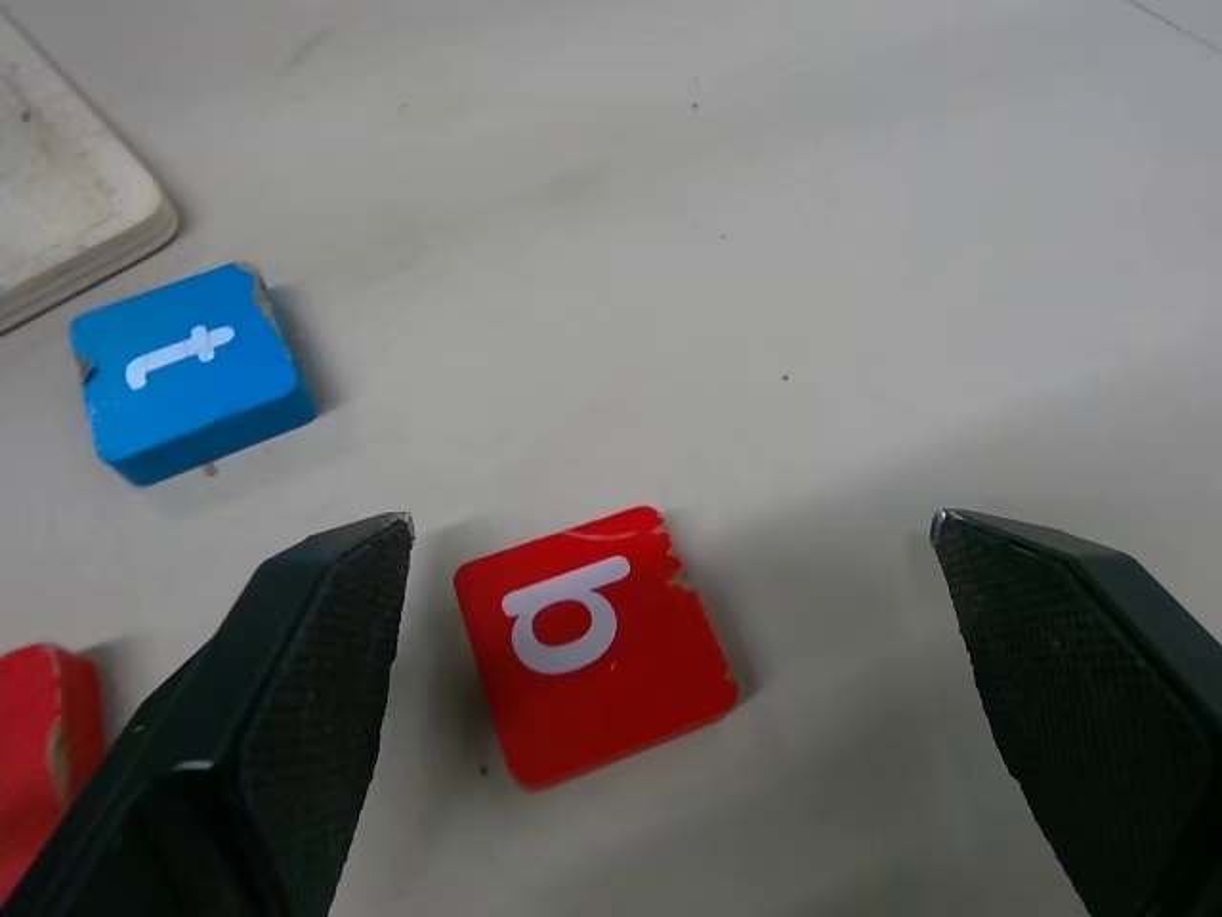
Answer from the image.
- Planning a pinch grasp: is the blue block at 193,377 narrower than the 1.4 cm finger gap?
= No.
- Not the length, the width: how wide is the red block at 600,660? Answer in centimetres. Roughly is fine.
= 3
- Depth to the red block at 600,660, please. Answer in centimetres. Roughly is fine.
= 10
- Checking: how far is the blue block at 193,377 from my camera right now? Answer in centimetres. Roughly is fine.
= 11
